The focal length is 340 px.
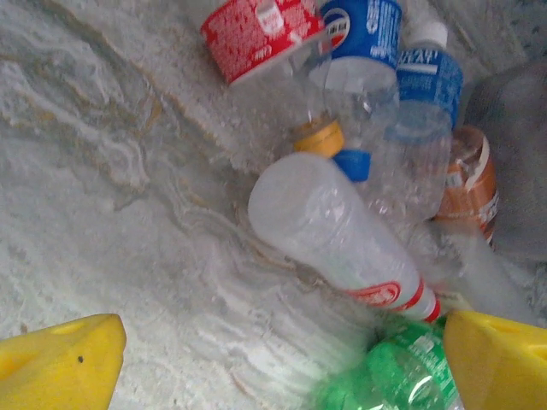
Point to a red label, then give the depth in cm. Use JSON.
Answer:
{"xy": [260, 34], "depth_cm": 15.6}

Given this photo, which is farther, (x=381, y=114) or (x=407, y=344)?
(x=407, y=344)

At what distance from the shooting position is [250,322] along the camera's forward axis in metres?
0.21

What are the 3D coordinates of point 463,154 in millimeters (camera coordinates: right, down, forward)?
(146, -40, 261)

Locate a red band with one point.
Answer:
[416,296]

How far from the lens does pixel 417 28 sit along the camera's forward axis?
271 millimetres

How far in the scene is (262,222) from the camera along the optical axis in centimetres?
17.0

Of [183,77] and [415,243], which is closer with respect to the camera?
[183,77]

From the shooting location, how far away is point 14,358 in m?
0.07

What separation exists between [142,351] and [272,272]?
88mm

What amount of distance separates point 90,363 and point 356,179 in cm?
18.2

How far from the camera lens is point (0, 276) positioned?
13.8cm

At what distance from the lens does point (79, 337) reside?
0.07m

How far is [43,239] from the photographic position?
14.7 cm

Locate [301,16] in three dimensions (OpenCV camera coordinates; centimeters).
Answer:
(1.1, -9.0, 15.9)

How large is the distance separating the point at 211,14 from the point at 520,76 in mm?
320

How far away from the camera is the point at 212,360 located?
19.3 cm

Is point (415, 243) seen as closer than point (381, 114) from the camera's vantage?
No

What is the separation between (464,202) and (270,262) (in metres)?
0.18
